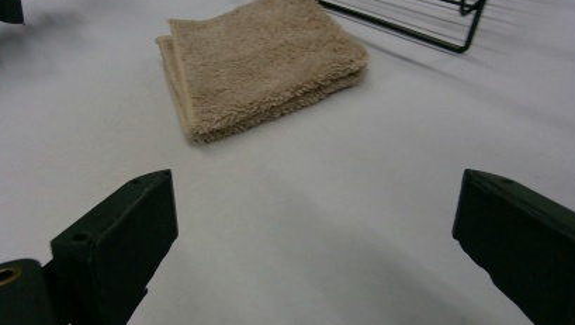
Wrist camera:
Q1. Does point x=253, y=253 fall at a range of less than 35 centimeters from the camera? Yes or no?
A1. Yes.

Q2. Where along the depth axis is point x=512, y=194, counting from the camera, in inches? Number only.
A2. 2.9

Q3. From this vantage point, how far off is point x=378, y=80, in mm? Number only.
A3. 204

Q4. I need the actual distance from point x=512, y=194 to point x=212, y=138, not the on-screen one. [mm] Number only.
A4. 156

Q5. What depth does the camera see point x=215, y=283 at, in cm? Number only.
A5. 13.8

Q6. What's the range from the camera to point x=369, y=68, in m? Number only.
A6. 0.214

